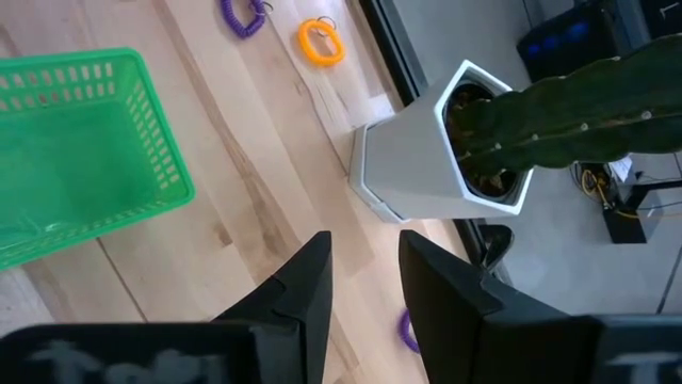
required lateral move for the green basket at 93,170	left
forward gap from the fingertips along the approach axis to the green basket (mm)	151
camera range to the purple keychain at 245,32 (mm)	340
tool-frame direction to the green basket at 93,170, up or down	down
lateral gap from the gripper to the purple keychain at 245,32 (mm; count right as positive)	-104
